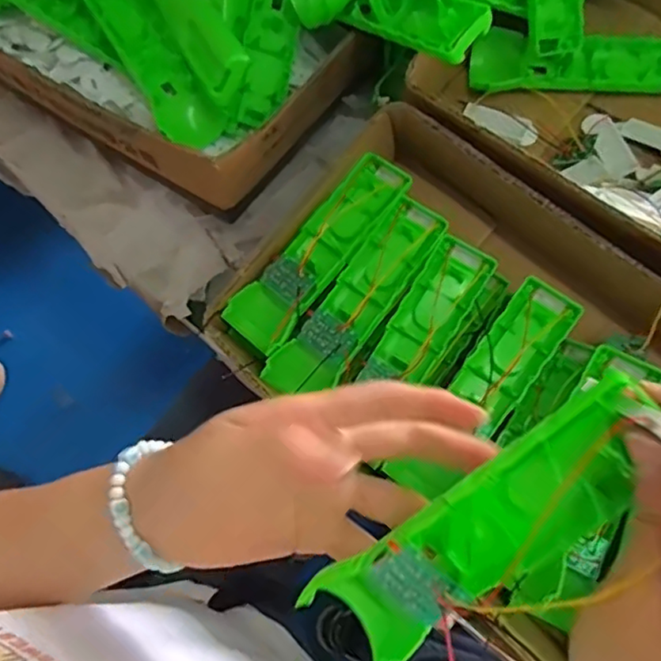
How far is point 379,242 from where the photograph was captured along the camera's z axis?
1.426 feet

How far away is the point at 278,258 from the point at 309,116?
133mm

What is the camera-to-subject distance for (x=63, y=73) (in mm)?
503

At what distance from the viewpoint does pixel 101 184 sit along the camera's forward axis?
0.552 m

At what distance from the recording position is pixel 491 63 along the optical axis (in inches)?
19.70

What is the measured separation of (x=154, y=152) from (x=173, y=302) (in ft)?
0.383

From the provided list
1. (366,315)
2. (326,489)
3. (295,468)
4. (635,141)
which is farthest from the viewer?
(635,141)

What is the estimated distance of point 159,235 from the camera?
524mm

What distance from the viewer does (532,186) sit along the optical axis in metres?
0.402

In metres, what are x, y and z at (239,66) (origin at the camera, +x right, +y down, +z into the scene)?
(-0.063, -0.182, 0.428)

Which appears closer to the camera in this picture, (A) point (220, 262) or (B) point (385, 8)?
(B) point (385, 8)

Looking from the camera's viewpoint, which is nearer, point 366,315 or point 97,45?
point 366,315

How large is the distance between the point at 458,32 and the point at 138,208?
29.0 cm

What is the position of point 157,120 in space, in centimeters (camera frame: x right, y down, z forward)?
(-12.6, -15.3, 45.1)

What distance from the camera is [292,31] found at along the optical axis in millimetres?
486

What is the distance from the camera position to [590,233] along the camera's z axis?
39.3cm

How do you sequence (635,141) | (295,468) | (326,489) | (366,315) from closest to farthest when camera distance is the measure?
(295,468) < (326,489) < (366,315) < (635,141)

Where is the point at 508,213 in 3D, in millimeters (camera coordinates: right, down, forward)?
(120, -79, 424)

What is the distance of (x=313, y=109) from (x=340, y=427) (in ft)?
1.043

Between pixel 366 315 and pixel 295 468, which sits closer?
pixel 295 468

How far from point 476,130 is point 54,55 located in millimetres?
347

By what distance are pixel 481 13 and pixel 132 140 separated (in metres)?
0.262

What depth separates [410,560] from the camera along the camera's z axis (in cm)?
23.8
